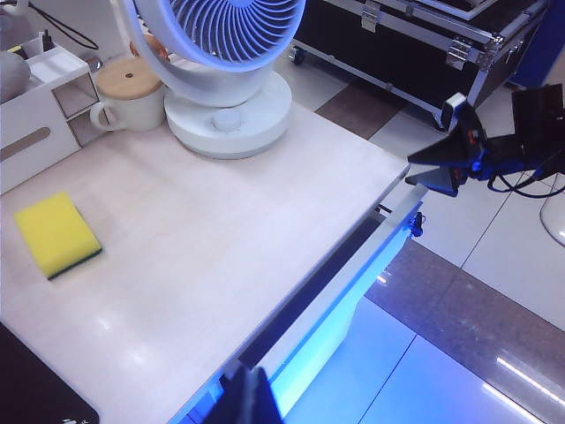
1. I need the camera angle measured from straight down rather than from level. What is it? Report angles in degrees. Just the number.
39
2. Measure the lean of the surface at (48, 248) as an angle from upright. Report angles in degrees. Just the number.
87
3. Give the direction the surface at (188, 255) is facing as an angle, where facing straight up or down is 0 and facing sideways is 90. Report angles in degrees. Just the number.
0
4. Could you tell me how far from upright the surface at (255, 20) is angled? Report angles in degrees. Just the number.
19
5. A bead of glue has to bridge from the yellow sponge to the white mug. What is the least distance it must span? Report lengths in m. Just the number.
0.12
